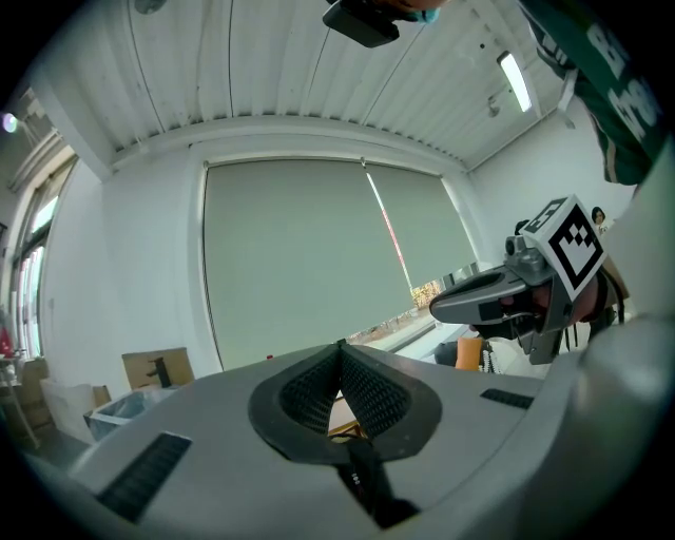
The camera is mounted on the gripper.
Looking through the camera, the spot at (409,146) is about 2.00 m away.
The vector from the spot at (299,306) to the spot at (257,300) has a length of 0.33 m.
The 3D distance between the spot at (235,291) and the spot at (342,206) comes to 1.30 m.
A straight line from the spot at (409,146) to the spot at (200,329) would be 3.27 m long.
